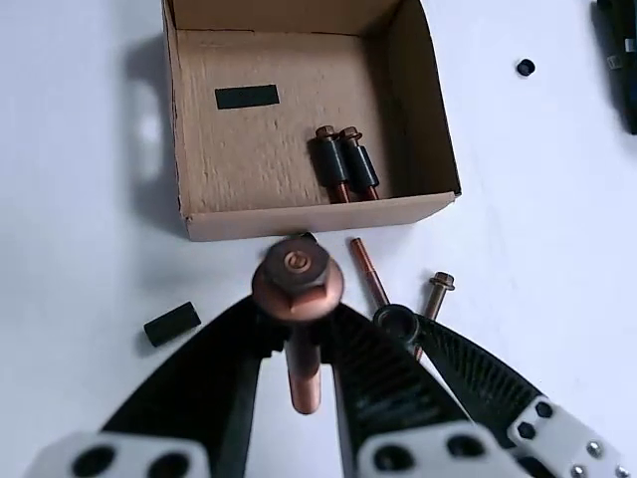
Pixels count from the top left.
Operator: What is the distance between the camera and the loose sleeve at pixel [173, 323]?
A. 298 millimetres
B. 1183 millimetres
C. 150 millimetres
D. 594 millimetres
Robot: A
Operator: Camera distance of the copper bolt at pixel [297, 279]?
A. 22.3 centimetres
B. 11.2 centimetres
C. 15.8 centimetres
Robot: B
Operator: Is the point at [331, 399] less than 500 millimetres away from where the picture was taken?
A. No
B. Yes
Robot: B
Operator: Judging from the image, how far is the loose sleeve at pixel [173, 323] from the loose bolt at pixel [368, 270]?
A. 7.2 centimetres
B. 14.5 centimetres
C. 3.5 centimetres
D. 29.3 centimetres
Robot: B
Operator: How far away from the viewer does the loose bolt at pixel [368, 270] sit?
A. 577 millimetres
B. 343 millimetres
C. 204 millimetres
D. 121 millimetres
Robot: B
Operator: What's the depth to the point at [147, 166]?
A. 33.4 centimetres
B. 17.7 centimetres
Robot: A
